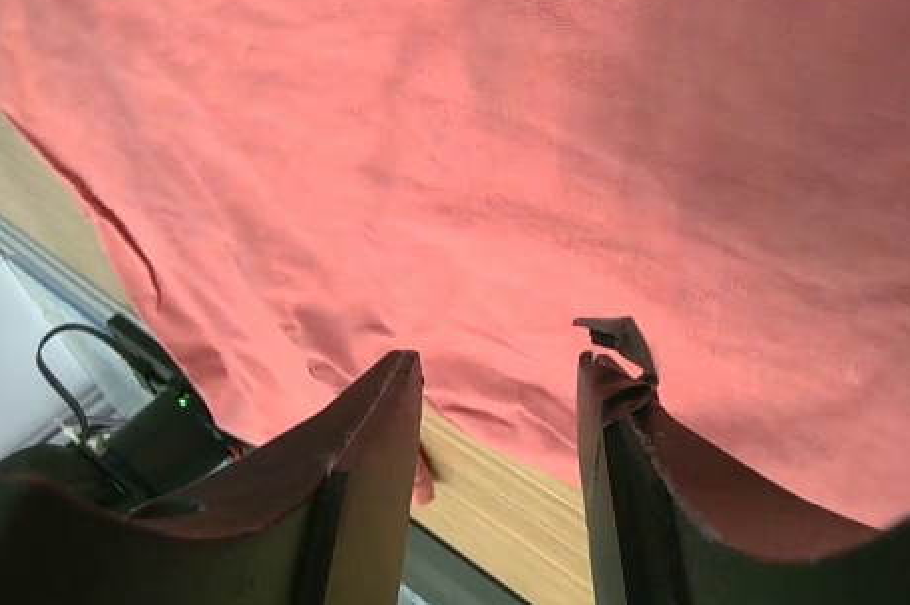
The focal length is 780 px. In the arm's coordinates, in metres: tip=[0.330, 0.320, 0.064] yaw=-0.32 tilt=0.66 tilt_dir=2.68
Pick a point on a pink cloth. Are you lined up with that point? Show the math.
Pink cloth: at (767, 78)
Spot straight below the gripper: (617, 243)
Offset right in the image ≈ 0.023 m
Offset up in the image ≈ 0.051 m
Image right, in the arm's axes = (cos(yaw), sin(yaw)) = (cos(-0.32), sin(-0.32)) = (0.949, -0.315)
Image up, in the arm's axes = (-sin(yaw), cos(yaw)) = (0.315, 0.949)
Move = offset right * image right + offset up * image up = 0.023 * (0.949, -0.315) + 0.051 * (0.315, 0.949) = (0.038, 0.041) m
Target = tip + move = (0.330, 0.320) + (0.038, 0.041) = (0.368, 0.361) m
Length of the move = sqrt(0.038^2 + 0.041^2) = 0.056 m
Lined up (within 0.02 m)? 0.056 >= 0.02, so no
